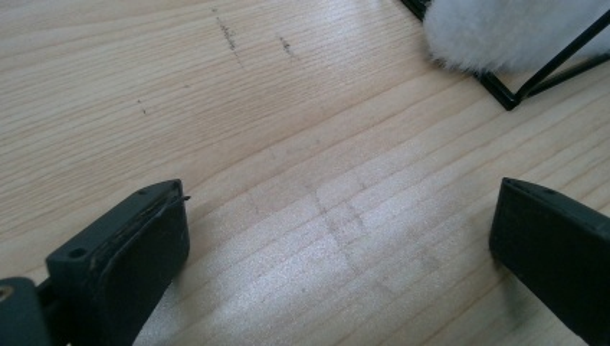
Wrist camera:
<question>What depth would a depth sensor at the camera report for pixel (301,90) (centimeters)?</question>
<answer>Roughly 12.7 cm.</answer>
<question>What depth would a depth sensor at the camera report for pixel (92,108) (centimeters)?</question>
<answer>Roughly 12.5 cm.</answer>
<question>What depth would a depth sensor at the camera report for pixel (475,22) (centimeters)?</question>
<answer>Roughly 10.9 cm.</answer>
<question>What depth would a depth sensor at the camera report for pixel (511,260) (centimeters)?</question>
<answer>Roughly 7.6 cm.</answer>
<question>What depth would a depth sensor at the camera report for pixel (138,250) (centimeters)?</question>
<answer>Roughly 6.7 cm.</answer>
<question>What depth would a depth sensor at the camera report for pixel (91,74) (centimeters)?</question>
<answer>Roughly 13.3 cm.</answer>
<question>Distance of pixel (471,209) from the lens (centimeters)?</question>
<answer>Somewhere near 10.3 cm.</answer>
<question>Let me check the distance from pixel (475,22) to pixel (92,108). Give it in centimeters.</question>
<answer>About 14.9 cm.</answer>
